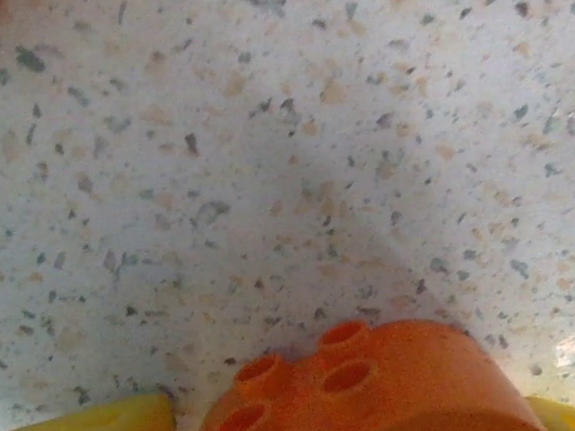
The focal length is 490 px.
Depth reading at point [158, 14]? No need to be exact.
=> about 0.08m
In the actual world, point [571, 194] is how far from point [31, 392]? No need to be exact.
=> about 0.11m
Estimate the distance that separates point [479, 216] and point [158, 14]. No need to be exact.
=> about 0.06m
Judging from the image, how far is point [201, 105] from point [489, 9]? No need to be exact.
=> about 0.05m
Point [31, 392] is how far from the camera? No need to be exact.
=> about 0.10m
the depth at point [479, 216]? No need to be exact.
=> about 0.08m
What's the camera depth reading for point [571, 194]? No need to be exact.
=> about 0.08m
